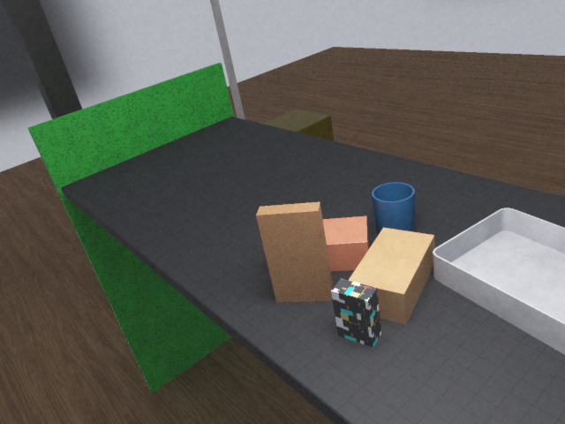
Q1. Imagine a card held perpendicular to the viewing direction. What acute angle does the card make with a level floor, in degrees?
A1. 61

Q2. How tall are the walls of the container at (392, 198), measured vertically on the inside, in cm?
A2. 8

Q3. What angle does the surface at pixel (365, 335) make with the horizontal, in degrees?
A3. 90

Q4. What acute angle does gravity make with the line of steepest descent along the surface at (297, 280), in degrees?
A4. 0

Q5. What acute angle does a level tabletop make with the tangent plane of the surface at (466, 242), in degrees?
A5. 90

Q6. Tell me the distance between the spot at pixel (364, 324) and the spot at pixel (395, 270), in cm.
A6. 10

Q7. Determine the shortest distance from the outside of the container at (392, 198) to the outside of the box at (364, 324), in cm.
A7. 21

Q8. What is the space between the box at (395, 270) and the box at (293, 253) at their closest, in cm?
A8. 4

